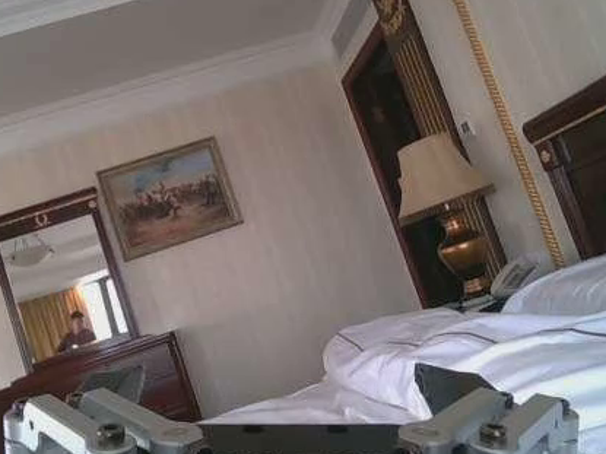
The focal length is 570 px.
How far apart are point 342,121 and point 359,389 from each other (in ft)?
9.186

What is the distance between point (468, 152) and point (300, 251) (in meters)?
1.353

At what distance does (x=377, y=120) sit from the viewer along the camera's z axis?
12.195 ft

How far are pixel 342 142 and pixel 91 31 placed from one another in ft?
5.614

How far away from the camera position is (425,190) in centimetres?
247.4

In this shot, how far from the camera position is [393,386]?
1081 mm

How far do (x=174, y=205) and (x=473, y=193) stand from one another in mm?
1886

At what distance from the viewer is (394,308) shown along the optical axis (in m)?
3.724

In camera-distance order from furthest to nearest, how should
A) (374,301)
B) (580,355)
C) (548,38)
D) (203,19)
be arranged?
(374,301)
(203,19)
(548,38)
(580,355)

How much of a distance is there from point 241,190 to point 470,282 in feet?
5.521

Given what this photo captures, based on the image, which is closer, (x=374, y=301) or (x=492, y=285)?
(x=492, y=285)

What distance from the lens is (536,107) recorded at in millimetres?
2151

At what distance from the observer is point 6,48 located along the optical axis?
8.960 ft

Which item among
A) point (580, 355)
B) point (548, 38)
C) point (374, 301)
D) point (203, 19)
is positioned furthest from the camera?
point (374, 301)

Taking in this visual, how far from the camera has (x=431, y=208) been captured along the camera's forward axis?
2.496 meters

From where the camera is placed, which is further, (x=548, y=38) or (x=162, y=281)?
(x=162, y=281)

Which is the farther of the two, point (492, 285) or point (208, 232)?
point (208, 232)

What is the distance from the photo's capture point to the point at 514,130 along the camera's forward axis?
230.8 centimetres

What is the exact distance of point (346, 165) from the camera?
150.50 inches

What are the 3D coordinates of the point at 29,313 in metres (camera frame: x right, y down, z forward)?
(-1.633, 0.516, 3.283)

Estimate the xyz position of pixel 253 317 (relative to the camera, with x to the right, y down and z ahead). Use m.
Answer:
(-0.313, 0.568, 3.563)

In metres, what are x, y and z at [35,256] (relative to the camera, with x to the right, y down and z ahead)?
(-1.617, 0.176, 3.336)

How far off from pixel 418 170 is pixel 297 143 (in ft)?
4.649
